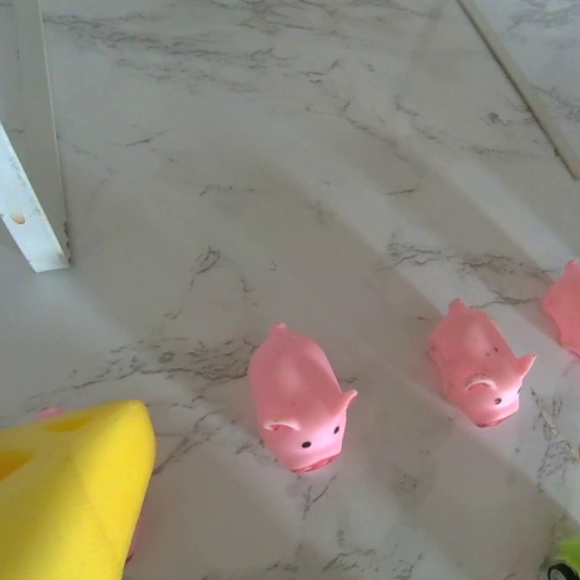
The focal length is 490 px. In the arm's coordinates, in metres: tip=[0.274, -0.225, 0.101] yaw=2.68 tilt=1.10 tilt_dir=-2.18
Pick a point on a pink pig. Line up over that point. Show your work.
Pink pig: at (302, 403)
Spot straight below the gripper: (296, 495)
Error right in the image ≈ -0.004 m
Error up in the image ≈ 0.025 m
Image right, in the arm's axes = (cos(yaw), sin(yaw)) = (cos(2.68), sin(2.68)) = (-0.895, 0.445)
Image up, in the arm's axes = (-sin(yaw), cos(yaw)) = (-0.445, -0.895)
Move = error right × image right + error up × image up = -0.004 × (-0.895, 0.445) + 0.025 × (-0.445, -0.895) = (-0.008, -0.024) m
Goal = tip + move = (0.274, -0.225) + (-0.008, -0.024) = (0.266, -0.249) m
Length of the move = √((-0.008)² + (-0.024)²) = 0.025 m
Lined up before moving (within 0.02 m)? 0.025 ≥ 0.02, so no
